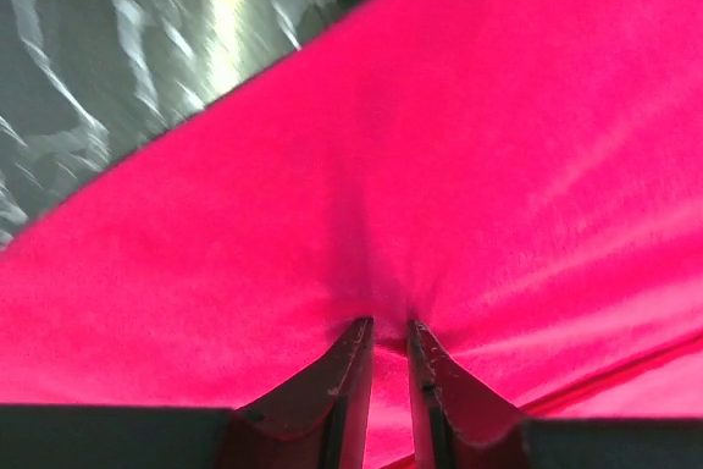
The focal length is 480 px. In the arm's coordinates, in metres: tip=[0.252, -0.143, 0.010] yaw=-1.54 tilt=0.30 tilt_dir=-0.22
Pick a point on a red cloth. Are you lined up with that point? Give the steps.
Red cloth: pixel (530, 163)
Going straight down, the gripper lands at: (385, 325)
Error right in the image ≈ 0.038 m
Error up in the image ≈ 0.054 m
Image right, in the arm's axes = (cos(yaw), sin(yaw)) = (cos(-1.54), sin(-1.54)) = (0.031, -1.000)
Image up, in the arm's axes = (-sin(yaw), cos(yaw)) = (1.000, 0.031)
Move = error right × image right + error up × image up = 0.038 × (0.031, -1.000) + 0.054 × (1.000, 0.031) = (0.055, -0.036) m
Target = tip + move = (0.252, -0.143) + (0.055, -0.036) = (0.307, -0.179) m
Distance to move = √(0.055² + (-0.036)²) = 0.066 m
Lined up (within 0.02 m)? 0.066 ≥ 0.02, so no
